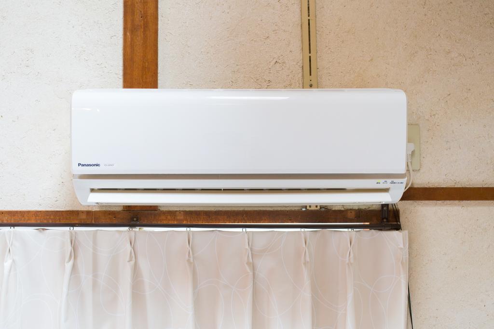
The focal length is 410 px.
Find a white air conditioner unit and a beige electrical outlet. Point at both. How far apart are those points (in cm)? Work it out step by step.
White air conditioner unit: at (240, 145), depth ≈ 92.4 cm
Beige electrical outlet: at (417, 143), depth ≈ 115.0 cm
Gap across the image ≈ 48.9 cm
Depth gap = 115.0 - 92.4 = 22.6 cm
Distance = sqrt(gap across the image^2 + depth gap^2) = sqrt(48.9^2 + 22.6^2) = 53.9 cm
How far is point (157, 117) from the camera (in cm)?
92.5
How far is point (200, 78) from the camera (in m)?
1.172
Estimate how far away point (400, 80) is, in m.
1.167
